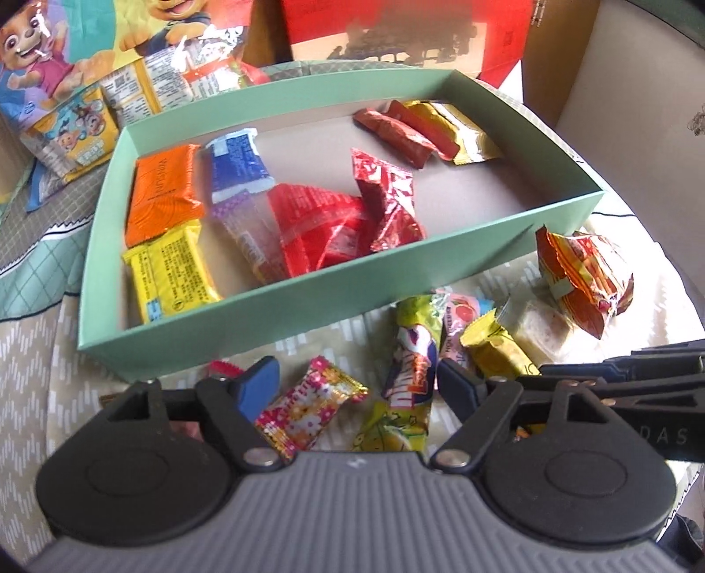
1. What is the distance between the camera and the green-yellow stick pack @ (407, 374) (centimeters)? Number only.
15.1
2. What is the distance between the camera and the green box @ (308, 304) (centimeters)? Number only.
16.6
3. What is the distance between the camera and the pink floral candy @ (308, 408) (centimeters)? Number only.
15.7
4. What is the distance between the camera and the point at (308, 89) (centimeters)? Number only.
28.8
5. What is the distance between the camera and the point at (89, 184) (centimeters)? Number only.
25.2
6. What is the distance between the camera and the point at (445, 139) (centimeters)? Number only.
28.5
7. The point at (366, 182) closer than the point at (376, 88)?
Yes
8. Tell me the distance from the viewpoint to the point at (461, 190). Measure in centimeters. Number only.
26.7
